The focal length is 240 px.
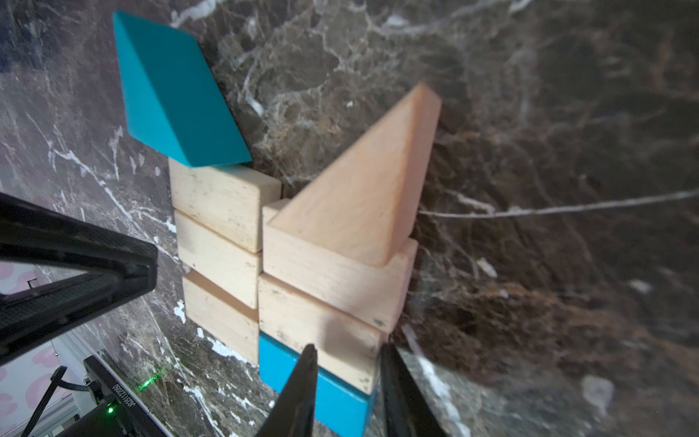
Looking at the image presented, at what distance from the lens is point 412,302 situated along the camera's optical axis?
9.5cm

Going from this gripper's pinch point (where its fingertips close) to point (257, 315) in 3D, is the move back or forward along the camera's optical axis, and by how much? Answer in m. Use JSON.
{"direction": "forward", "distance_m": 0.026}

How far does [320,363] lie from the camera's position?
0.346 ft

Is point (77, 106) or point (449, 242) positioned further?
point (77, 106)

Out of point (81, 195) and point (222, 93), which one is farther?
point (81, 195)

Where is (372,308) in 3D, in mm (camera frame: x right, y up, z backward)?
(9, -29, -86)

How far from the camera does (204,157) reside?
0.309 ft

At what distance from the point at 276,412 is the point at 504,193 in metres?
0.08

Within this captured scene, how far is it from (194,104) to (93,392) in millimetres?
462

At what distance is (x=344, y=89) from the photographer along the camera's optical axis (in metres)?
0.09

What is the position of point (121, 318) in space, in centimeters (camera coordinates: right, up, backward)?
(-24.3, -10.0, -26.3)

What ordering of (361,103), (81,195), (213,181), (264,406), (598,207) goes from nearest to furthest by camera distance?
1. (598,207)
2. (361,103)
3. (213,181)
4. (264,406)
5. (81,195)

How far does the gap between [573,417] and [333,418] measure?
0.291 feet

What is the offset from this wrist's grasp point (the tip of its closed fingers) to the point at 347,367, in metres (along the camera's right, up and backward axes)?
(0.000, -0.005, -0.003)

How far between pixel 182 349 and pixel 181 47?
21.3 centimetres

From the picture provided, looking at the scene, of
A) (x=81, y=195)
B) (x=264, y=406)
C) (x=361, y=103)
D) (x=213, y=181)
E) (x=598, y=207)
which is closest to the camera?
(x=598, y=207)

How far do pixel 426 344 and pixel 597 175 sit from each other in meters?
0.07

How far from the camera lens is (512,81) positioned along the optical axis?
0.210ft

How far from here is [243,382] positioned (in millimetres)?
174

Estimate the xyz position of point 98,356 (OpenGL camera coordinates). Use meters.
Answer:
(-0.360, -0.186, -0.354)

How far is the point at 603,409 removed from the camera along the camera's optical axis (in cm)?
7.4

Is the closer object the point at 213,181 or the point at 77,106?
the point at 213,181

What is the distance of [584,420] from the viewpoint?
0.255 feet

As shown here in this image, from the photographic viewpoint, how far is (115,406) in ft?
1.04

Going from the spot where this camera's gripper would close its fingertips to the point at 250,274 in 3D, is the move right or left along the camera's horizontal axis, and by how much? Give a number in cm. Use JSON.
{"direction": "left", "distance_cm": 4.5}

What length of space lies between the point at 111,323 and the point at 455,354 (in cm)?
37.2

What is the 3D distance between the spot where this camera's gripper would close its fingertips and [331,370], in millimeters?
14
